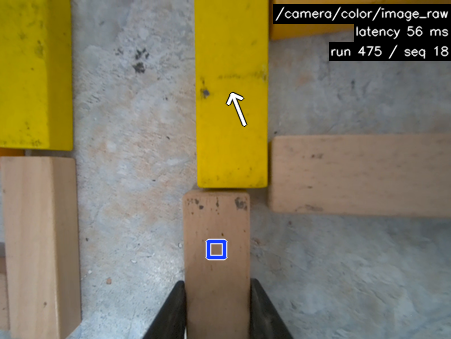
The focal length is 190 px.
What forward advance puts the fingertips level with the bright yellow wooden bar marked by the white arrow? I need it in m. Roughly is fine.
Approx. 0.02 meters
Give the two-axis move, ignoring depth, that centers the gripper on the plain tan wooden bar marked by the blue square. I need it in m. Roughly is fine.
0.00 meters right, 0.03 meters up
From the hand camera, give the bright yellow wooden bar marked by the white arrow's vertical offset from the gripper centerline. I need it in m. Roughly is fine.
0.08 meters up
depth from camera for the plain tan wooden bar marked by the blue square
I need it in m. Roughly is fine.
Approx. 0.08 meters
